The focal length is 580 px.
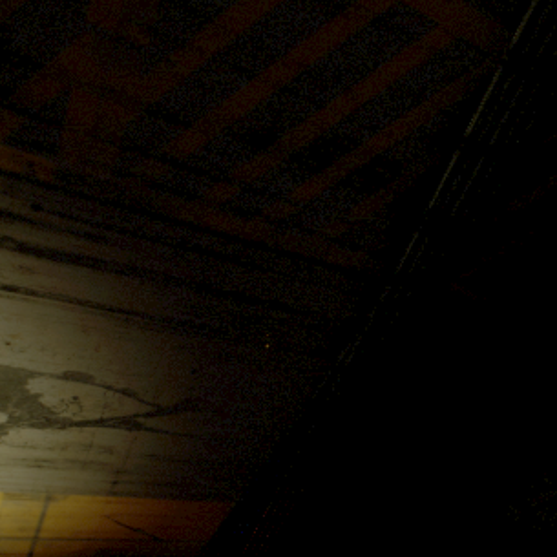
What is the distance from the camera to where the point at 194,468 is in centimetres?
665

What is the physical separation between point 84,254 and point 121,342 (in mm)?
948

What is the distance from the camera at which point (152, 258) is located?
476 cm

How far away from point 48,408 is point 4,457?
896 millimetres

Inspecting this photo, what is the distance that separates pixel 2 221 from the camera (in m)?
4.37

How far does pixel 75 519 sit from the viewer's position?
6886 millimetres

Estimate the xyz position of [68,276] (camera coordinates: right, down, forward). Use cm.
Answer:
(-159, 4, 473)

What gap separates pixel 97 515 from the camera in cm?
692

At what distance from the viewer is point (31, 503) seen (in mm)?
6515

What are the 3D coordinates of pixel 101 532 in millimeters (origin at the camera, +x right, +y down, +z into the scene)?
(-2248, 3253, 7178)

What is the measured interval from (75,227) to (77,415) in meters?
2.15

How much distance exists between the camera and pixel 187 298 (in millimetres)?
5061

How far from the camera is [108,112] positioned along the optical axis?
4033 mm

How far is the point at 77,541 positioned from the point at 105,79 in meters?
5.80

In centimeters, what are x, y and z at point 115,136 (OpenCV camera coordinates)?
(-103, -86, 413)

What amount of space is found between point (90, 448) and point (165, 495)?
4.36ft

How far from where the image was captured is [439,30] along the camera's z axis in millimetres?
4038
